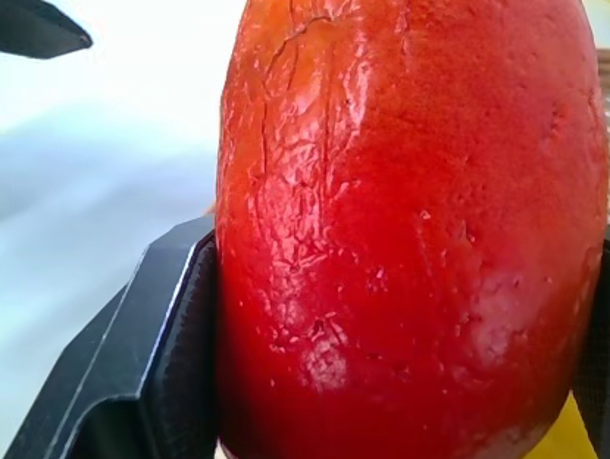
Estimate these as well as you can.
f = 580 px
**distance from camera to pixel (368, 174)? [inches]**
Around 2.5 inches

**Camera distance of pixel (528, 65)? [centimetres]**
Around 6.7 centimetres

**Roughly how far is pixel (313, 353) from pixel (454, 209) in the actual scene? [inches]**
Around 0.9 inches

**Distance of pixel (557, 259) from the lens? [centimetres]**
Around 6.6 centimetres

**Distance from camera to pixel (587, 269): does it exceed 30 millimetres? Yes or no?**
Yes

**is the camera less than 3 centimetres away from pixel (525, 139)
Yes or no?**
No

